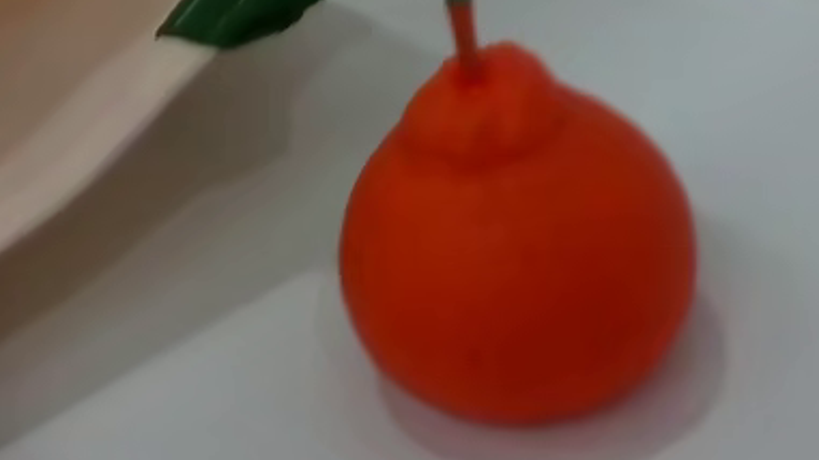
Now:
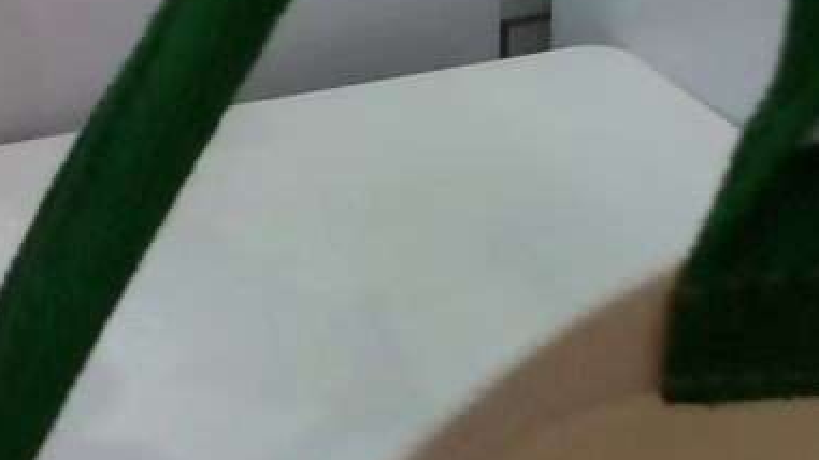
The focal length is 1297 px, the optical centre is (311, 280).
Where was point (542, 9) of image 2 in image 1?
out of view
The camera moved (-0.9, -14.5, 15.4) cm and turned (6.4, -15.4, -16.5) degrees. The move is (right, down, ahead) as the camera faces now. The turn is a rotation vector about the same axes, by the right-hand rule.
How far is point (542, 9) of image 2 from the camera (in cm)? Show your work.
In image 1: out of view, so can't triangulate
Estimated depth ≈ 88.4 cm
